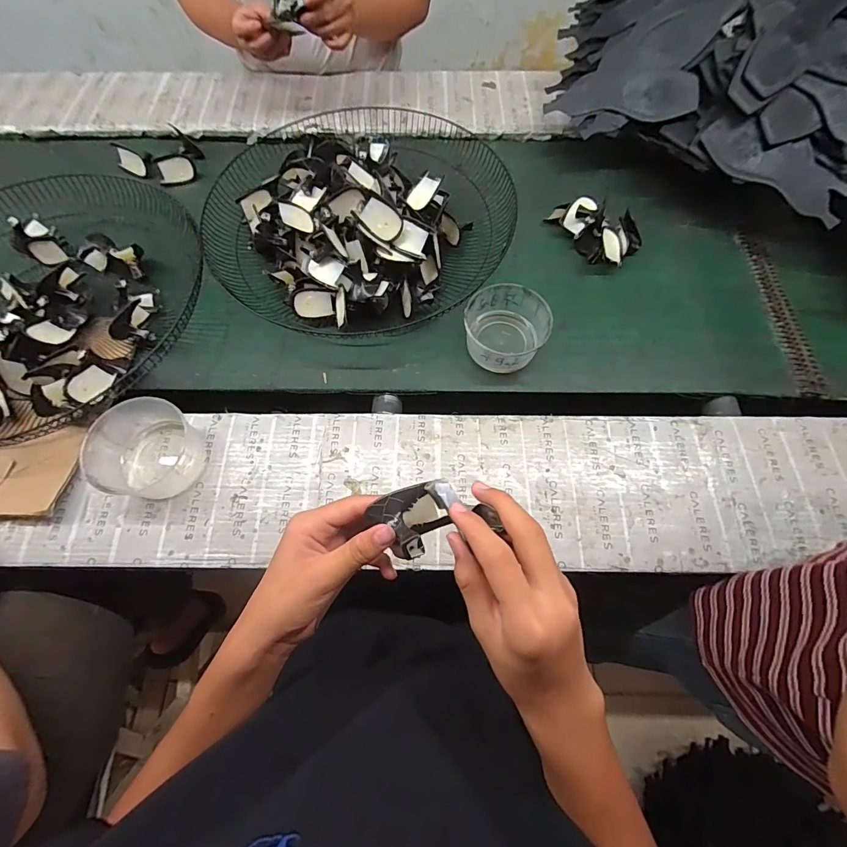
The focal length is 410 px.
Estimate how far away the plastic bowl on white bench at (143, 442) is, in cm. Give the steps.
Edge pixels: (80, 448), (205, 448)
Real size: about 15.2 cm
Size in the image = 205 - 80 = 125 px
Depth = focal length * real size / size in the image = 410 * 15.2 / 125 = 49.9 cm
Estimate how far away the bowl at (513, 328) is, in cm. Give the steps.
Edge pixels: (505, 283), (505, 374)
Real size: about 13.0 cm
Size in the image = 374 - 283 = 91 px
Depth = focal length * real size / size in the image = 410 * 13.0 / 91 = 58.6 cm
